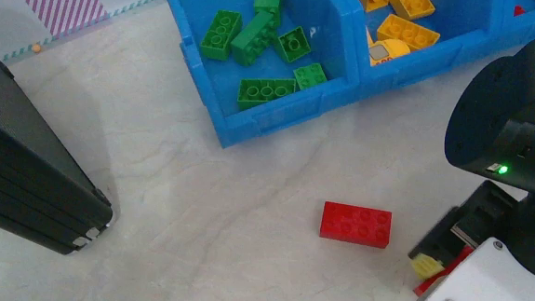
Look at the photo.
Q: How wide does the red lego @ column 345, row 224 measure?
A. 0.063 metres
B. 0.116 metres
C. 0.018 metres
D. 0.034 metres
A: D. 0.034 metres
